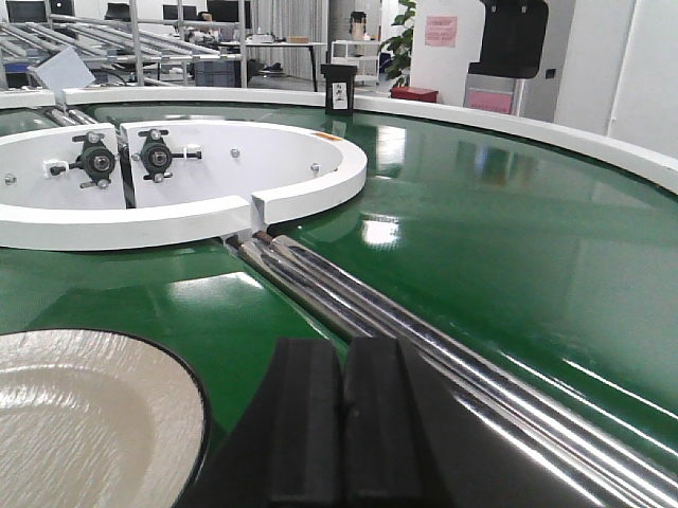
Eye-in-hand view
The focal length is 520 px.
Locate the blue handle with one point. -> not in frame
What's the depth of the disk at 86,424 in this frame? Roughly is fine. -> 12 in
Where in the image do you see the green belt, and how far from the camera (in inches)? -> 507,234, 26 in
